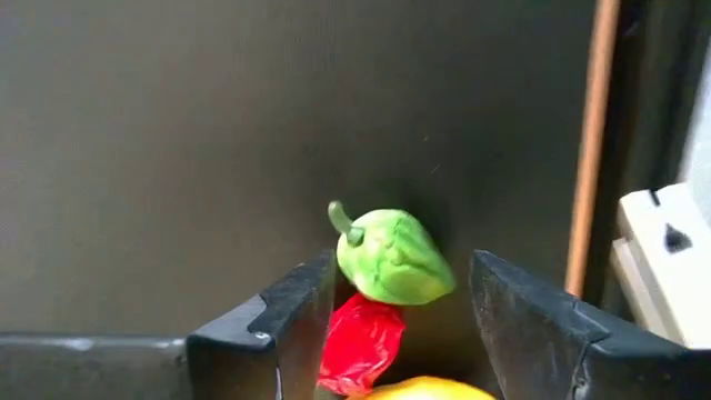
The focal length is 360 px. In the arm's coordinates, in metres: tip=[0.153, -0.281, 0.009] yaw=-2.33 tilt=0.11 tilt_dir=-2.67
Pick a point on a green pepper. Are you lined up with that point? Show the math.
Green pepper: at (393, 265)
Spot straight below the gripper: (392, 266)
Gap right in the picture ~ 0.000 m
Gap up in the picture ~ 0.001 m
Picture right, in the arm's axes = (cos(yaw), sin(yaw)) = (cos(-2.33), sin(-2.33)) = (-0.688, -0.725)
Picture up, in the arm's axes = (-sin(yaw), cos(yaw)) = (0.725, -0.688)
Move = gap right * picture right + gap up * picture up = 0.000 * (-0.688, -0.725) + 0.001 * (0.725, -0.688) = (0.001, -0.001) m
Target = tip + move = (0.153, -0.281) + (0.001, -0.001) = (0.154, -0.282) m
Length of the move = sqrt(0.001**2 + (-0.001)**2) = 0.001 m
Lined up (within 0.02 m)? 0.001 < 0.02, so yes
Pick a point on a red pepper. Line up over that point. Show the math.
Red pepper: at (367, 328)
Spot straight below the gripper: (392, 266)
Gap right in the picture ~ -0.007 m
Gap up in the picture ~ -0.026 m
Picture right, in the arm's axes = (cos(yaw), sin(yaw)) = (cos(-2.33), sin(-2.33)) = (-0.688, -0.725)
Picture up, in the arm's axes = (-sin(yaw), cos(yaw)) = (0.725, -0.688)
Move = gap right * picture right + gap up * picture up = -0.007 * (-0.688, -0.725) + (-0.026) * (0.725, -0.688) = (-0.014, 0.023) m
Target = tip + move = (0.153, -0.281) + (-0.014, 0.023) = (0.139, -0.258) m
Length of the move = sqrt((-0.014)**2 + 0.023**2) = 0.027 m
Lined up before moving (within 0.02 m)? 0.027 >= 0.02, so no
